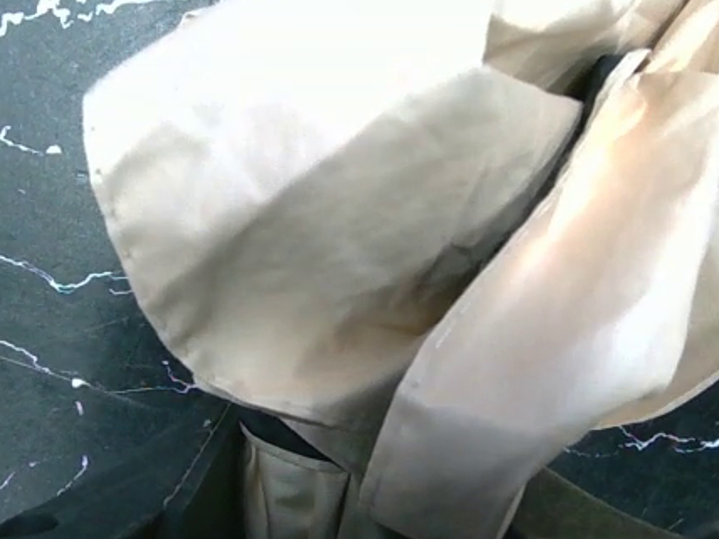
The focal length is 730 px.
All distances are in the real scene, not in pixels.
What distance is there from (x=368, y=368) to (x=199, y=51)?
0.038 metres

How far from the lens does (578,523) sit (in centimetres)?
7.3

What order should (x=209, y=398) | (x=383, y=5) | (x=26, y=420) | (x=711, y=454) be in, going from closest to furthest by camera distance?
(x=383, y=5) < (x=209, y=398) < (x=26, y=420) < (x=711, y=454)

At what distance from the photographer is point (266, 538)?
0.104 m

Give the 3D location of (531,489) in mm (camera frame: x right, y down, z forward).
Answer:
(21, 27, 87)

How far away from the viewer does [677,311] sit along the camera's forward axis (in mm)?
72

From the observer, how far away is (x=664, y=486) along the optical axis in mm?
179

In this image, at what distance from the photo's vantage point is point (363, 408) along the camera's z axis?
0.266 feet

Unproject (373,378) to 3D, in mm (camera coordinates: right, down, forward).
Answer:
(2, 12, 81)

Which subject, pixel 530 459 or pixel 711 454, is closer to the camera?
pixel 530 459

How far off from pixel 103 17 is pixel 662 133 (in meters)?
0.108

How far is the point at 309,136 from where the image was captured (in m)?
0.069

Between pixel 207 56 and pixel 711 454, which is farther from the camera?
pixel 711 454

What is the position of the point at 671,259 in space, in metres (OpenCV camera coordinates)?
(0.031, -0.001, 0.073)

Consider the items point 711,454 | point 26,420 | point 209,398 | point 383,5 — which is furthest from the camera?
point 711,454

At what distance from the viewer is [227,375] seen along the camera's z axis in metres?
0.080

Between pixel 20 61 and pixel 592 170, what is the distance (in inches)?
4.43

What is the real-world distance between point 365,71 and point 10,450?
0.122m

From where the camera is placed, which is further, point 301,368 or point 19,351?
point 19,351

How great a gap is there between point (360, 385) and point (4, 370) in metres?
0.098

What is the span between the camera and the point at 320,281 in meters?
0.077

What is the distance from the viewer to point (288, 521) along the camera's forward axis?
0.102 m
